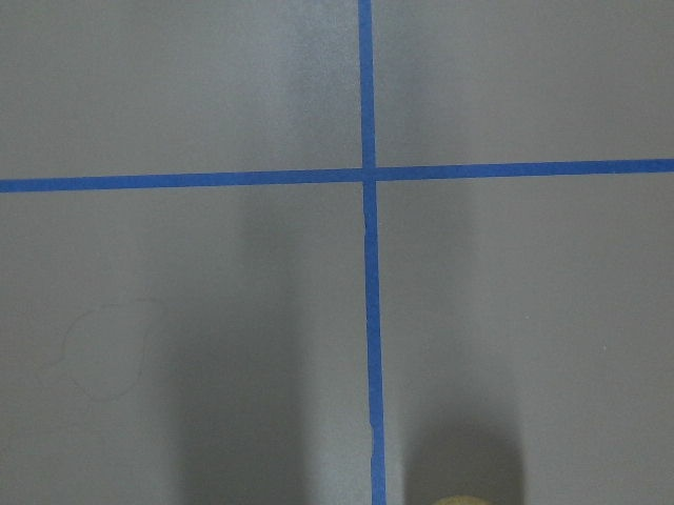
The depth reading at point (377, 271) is 359mm.
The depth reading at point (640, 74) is 367mm.
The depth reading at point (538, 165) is 363mm.
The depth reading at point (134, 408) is 354mm.
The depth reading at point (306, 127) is 370mm.
